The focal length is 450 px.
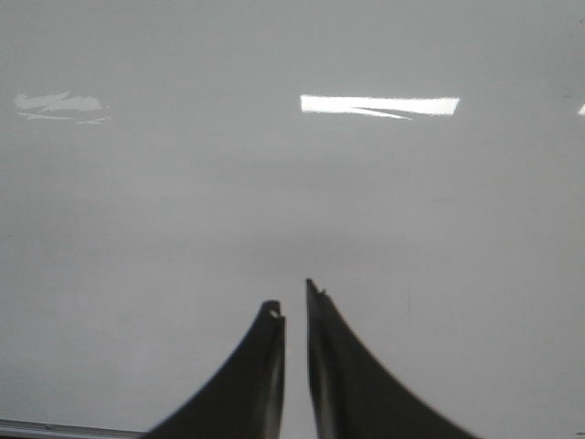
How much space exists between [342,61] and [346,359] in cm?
34.0

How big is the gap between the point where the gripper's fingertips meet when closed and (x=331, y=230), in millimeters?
291

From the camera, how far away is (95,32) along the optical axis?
1.315 ft

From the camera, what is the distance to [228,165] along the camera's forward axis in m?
0.41

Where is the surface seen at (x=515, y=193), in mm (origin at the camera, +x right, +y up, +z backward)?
(192, 13, -385)

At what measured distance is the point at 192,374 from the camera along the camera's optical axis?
43.7cm

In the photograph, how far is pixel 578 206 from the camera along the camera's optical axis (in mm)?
382

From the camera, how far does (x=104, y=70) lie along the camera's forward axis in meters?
0.41

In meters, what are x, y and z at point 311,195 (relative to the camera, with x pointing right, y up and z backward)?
(0.019, 0.012, -0.404)

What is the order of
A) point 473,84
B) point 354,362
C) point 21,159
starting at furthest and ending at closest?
point 21,159 > point 473,84 > point 354,362

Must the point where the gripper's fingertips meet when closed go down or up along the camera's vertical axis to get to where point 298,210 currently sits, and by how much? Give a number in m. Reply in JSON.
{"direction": "up", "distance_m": 0.030}

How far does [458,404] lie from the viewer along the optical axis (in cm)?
41.7

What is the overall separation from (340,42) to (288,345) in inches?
10.84

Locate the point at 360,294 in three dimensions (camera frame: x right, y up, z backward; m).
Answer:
(0.065, -0.078, -0.411)

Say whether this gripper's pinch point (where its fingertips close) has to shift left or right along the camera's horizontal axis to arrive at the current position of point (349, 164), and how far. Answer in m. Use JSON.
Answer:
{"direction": "right", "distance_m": 0.050}

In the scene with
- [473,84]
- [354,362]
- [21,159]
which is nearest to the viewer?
[354,362]

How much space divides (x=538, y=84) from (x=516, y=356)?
0.23 metres

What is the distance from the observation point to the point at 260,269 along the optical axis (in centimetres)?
41.7

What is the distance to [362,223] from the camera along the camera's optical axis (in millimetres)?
402

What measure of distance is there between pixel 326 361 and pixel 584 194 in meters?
0.38

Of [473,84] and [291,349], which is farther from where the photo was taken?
[291,349]

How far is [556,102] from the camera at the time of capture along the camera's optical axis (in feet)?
1.22

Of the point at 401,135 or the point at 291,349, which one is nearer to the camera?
the point at 401,135

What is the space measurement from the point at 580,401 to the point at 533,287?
0.12m

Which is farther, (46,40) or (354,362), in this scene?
(46,40)

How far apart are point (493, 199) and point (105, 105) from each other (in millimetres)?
351

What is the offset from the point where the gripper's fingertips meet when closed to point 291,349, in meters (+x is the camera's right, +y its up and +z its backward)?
(-0.002, -0.100, -0.308)
